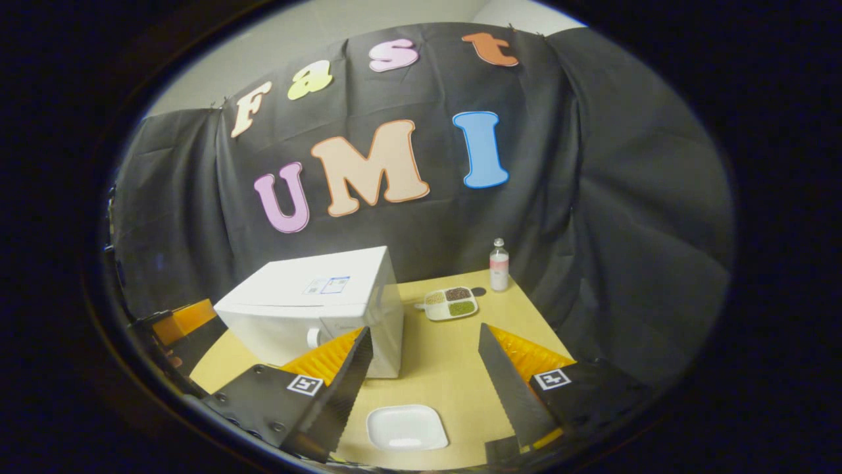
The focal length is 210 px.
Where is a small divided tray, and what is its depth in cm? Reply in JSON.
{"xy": [448, 303], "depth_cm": 62.1}
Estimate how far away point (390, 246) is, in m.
0.746
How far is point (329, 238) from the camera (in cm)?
74.4
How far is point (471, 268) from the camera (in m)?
0.776
